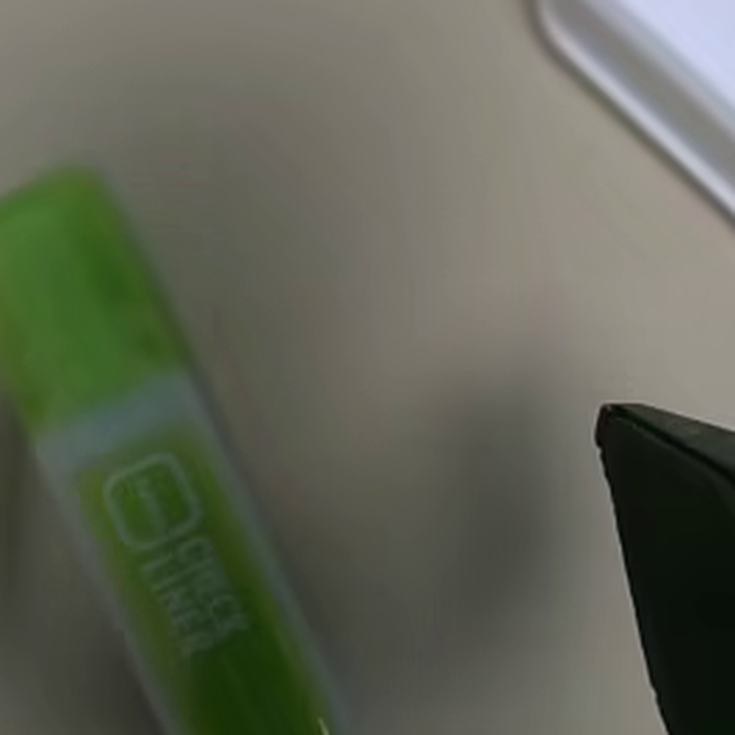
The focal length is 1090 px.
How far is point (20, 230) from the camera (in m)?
0.163
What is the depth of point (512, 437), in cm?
16.2
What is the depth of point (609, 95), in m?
0.163
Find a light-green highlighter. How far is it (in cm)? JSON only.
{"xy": [156, 617], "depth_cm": 15.6}
